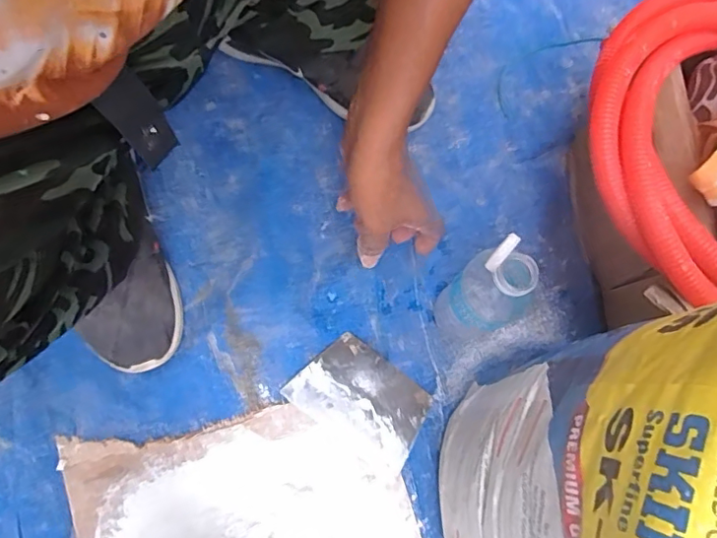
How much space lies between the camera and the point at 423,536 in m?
0.558

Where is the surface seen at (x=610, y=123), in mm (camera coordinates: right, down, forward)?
(188, -109, 411)

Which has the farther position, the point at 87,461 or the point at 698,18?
the point at 87,461

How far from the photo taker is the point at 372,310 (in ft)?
1.938

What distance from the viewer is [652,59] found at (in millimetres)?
422

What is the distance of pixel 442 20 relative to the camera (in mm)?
366

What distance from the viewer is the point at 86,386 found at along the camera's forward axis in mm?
570

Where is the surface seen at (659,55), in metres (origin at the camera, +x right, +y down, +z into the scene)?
(0.232, -0.164, 0.424)

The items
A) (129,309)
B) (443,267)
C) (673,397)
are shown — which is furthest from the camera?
(443,267)

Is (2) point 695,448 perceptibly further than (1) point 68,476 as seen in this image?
No

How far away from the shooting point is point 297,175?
2.052 ft

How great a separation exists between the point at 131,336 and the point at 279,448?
18.8 cm

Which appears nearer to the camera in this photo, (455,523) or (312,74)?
(455,523)

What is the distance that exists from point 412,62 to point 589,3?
17.87 inches

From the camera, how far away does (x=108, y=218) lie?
1.530ft

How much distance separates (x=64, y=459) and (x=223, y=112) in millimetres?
418

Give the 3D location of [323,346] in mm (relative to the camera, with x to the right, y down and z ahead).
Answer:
(-38, 83, 591)

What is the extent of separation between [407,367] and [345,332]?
0.075 metres

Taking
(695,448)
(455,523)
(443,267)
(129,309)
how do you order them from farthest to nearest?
(443,267) → (129,309) → (455,523) → (695,448)

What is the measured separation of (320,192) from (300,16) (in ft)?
0.606

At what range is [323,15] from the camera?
538mm

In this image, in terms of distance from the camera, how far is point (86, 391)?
568 millimetres

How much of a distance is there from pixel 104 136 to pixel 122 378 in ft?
1.040
